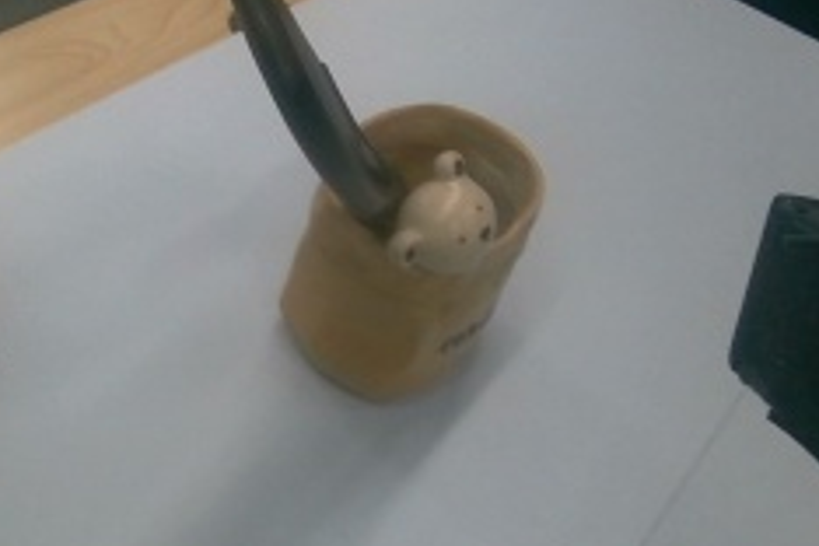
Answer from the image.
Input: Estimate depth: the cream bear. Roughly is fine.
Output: about 0.21 m
